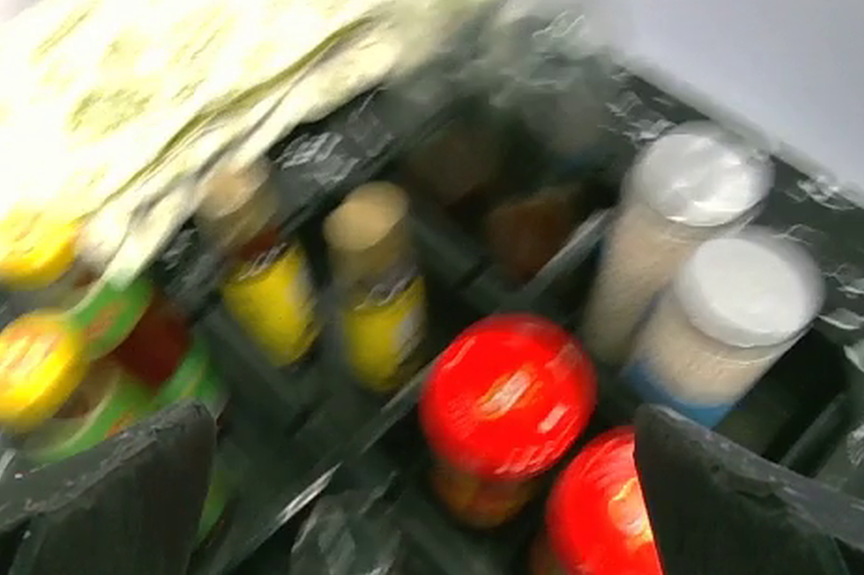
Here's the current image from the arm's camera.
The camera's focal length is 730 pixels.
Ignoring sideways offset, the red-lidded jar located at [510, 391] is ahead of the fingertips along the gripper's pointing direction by 9.2 centimetres.
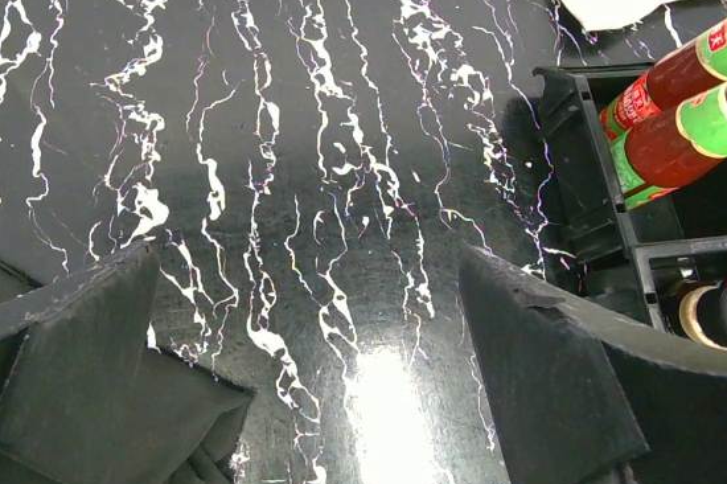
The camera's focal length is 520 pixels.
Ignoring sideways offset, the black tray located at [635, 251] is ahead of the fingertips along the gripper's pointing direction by 10.9 centimetres.
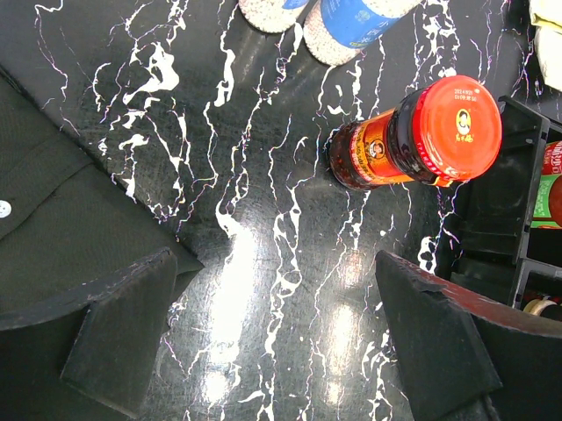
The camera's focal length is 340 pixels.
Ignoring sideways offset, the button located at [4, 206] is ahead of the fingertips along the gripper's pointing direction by 6.4 centimetres.
